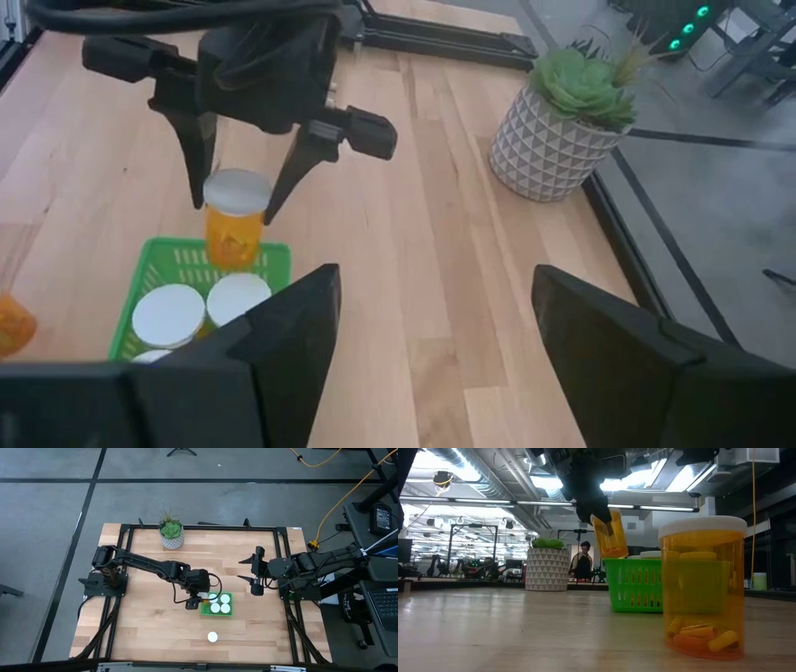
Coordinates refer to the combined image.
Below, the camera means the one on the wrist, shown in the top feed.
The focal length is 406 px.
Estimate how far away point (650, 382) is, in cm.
6.1
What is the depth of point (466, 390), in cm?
36.7
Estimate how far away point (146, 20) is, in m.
0.16
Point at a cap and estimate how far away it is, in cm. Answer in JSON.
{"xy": [236, 188], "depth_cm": 27.9}
